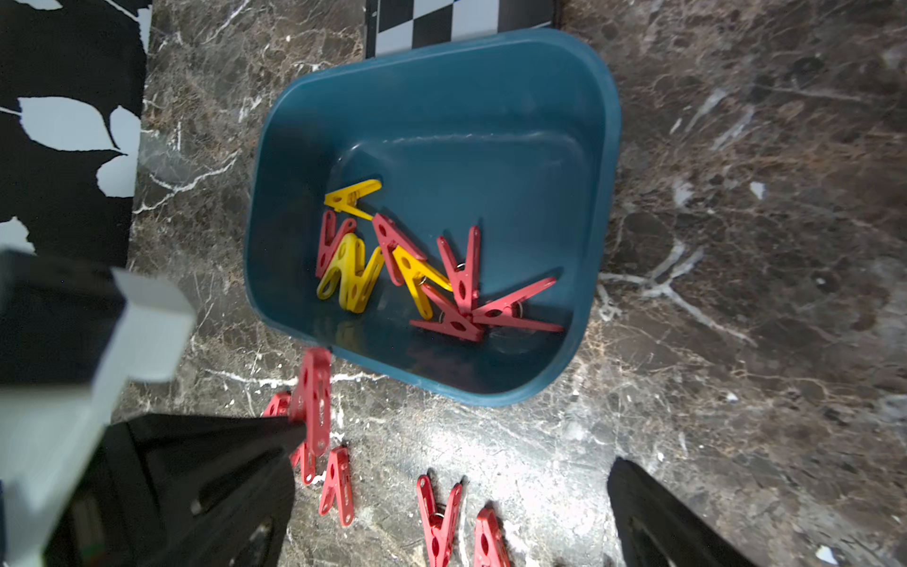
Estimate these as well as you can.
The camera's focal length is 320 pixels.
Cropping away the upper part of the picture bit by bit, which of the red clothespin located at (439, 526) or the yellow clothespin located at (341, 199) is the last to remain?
The red clothespin
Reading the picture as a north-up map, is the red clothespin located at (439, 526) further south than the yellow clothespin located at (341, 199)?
Yes
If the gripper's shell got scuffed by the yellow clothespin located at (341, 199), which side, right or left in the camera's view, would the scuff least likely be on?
Right
